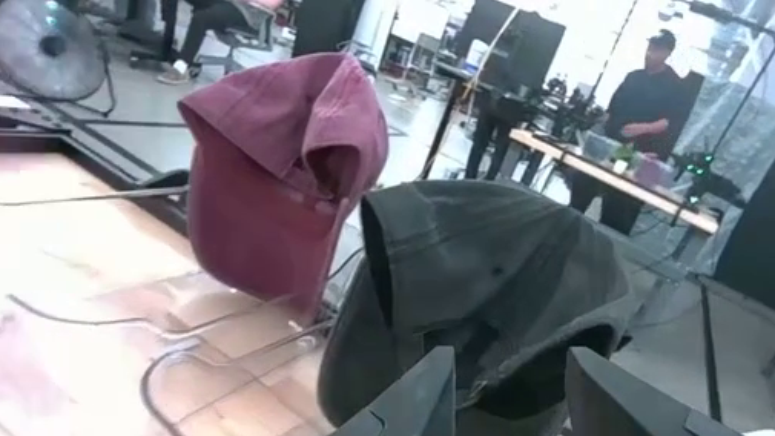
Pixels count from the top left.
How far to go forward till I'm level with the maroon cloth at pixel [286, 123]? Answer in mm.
Measured along the approach axis, the fingertips are short of the maroon cloth at pixel [286, 123] by 353 millimetres.

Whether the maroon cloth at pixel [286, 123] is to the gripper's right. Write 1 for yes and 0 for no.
0

